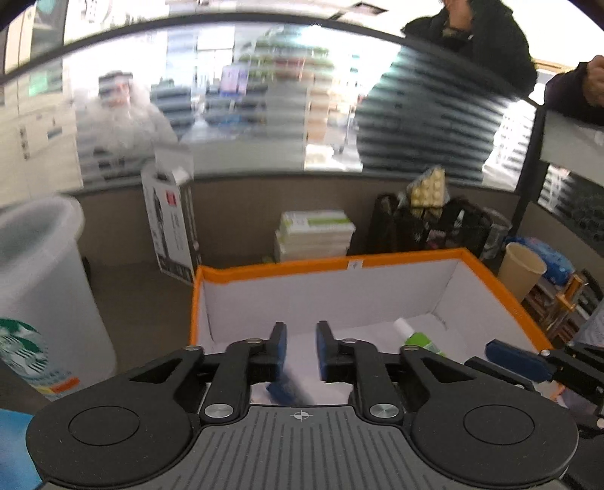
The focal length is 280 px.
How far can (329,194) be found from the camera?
39.6 cm

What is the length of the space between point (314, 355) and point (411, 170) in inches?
12.53

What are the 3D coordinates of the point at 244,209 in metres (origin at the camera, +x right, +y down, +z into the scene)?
(-0.081, -0.069, 0.380)

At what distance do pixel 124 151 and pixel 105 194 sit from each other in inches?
2.58

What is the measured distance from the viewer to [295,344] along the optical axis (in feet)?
0.96

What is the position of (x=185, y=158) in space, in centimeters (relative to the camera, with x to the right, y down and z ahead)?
(-12.9, -11.1, 27.8)

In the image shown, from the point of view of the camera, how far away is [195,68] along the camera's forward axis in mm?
263

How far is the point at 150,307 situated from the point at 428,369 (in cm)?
33.8

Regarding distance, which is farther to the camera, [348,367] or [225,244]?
[225,244]

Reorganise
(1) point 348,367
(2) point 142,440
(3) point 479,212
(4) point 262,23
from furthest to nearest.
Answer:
(3) point 479,212
(4) point 262,23
(1) point 348,367
(2) point 142,440

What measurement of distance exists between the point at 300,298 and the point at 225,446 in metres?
0.22

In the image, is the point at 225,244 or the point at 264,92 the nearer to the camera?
the point at 264,92

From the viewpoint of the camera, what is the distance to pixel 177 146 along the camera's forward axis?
0.27m

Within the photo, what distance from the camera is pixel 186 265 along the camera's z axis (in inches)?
13.41

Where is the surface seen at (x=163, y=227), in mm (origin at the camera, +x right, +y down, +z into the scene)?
(-173, -39, 318)

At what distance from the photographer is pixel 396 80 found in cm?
32.0

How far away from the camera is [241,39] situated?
255mm

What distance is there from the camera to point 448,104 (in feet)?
1.16

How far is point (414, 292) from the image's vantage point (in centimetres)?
30.6

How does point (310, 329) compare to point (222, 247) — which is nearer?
point (310, 329)

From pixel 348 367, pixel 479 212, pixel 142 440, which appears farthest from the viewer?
pixel 479 212

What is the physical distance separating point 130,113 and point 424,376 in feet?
1.28

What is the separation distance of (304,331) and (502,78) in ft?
1.74
